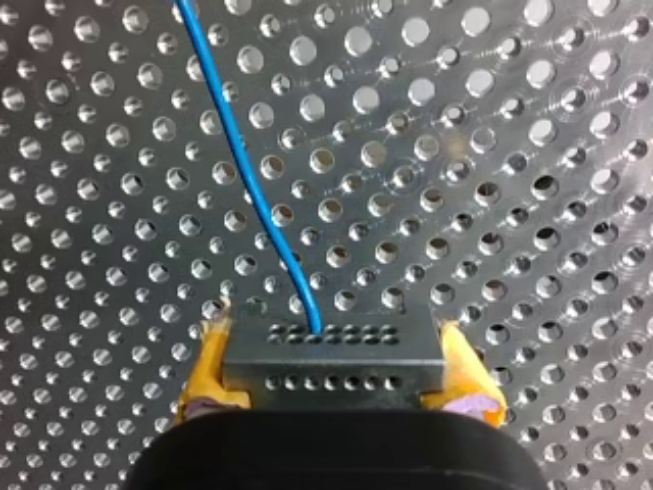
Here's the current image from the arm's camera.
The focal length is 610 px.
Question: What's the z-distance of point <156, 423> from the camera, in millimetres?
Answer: 299 millimetres

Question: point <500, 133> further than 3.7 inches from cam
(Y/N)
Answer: Y

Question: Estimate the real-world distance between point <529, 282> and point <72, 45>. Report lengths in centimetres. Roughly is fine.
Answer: 20 centimetres

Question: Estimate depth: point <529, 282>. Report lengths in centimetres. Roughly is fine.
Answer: 24 centimetres

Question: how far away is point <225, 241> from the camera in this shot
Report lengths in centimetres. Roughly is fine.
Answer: 26 centimetres

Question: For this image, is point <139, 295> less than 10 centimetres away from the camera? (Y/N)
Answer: N

